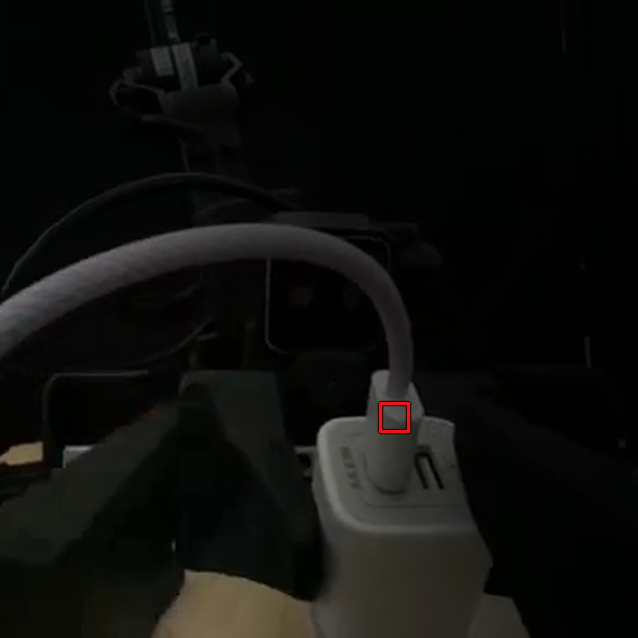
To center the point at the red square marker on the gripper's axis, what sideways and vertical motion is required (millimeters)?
Move 14 millimeters right and 2 millimeters up to align with the point at the red square marker.

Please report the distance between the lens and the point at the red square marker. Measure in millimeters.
Its depth is about 109 millimeters.

